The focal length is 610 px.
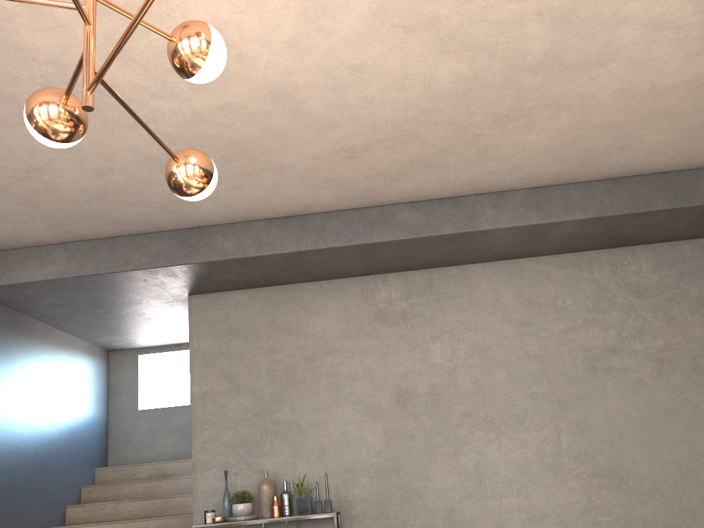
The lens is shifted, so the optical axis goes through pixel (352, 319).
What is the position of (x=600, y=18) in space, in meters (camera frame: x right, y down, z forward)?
(1.19, -1.45, 2.92)

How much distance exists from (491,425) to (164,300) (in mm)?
3048

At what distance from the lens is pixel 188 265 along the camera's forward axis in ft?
15.4

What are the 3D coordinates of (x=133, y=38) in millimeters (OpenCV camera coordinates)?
(-993, -1280, 2761)

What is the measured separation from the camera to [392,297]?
5.25 m

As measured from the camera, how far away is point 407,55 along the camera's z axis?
3.04 meters

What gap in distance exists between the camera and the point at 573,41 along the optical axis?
306cm

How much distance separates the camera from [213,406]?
16.8 ft

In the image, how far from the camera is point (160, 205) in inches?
171

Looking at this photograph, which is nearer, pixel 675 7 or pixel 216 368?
pixel 675 7

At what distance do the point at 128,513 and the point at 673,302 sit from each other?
5237 mm

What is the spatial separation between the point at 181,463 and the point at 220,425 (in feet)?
5.30

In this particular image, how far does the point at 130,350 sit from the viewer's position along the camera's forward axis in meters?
7.06

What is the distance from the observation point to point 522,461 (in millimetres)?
4824

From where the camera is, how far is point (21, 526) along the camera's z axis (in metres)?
5.10

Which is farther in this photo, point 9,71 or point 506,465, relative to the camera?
point 506,465

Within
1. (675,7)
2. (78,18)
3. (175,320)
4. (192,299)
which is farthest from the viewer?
(175,320)

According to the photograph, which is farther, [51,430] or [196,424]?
[51,430]

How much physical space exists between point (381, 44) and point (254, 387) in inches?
121

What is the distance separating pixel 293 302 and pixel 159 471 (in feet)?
8.37

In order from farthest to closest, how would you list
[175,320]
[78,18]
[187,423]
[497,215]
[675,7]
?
[187,423], [175,320], [497,215], [675,7], [78,18]

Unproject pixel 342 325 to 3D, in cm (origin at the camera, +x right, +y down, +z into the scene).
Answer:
(-9, 5, 522)

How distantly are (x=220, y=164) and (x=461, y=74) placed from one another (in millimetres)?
1600
